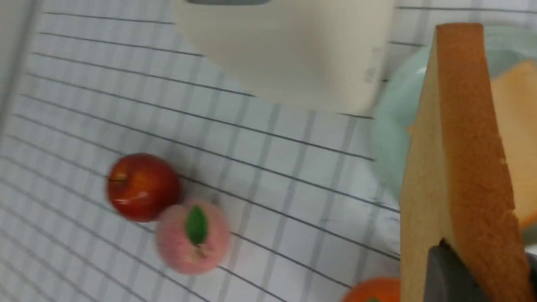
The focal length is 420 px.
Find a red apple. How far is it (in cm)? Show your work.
Pixel: (143, 188)
Edges: (114, 206), (169, 165)
Apparent size = √((169 − 114)² + (206 − 165)²) = 69 px
True size ≈ 7.6 cm
Distance from the camera = focal length × true size ÷ apparent size = 420 × 7.6 ÷ 69 = 46.3 cm
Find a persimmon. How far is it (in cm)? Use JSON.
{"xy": [381, 288], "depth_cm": 32.8}
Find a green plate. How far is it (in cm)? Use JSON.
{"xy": [515, 44], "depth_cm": 36.6}
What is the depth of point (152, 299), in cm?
51.5
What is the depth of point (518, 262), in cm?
9.5
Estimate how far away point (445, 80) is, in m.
0.14
